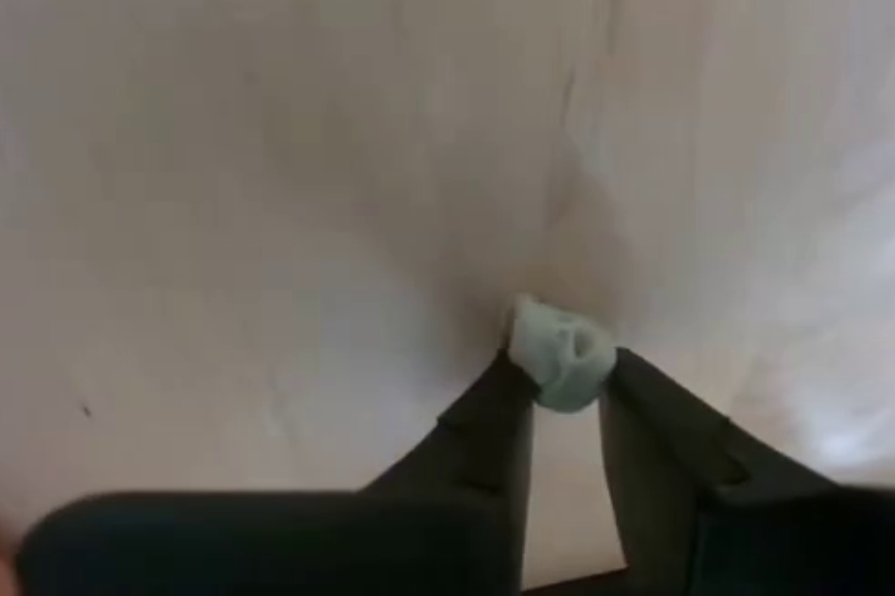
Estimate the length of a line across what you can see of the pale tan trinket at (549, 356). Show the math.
Real size ~ 1.6 cm
Opposite edges: (509, 341), (606, 378)
Size in pixels = sqrt((606 - 509)**2 + (378 - 341)**2) = 104 px
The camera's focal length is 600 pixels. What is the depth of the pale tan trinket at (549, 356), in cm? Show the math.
Depth = focal length * real size / size in pixels = 600 * 1.6 / 104 = 9.2 cm
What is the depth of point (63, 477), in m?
0.096
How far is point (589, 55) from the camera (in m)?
0.067
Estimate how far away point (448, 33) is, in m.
0.062
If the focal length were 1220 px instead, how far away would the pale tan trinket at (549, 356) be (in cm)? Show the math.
Depth = focal length * real size / size in pixels = 1220 * 1.6 / 104 = 18.8 cm
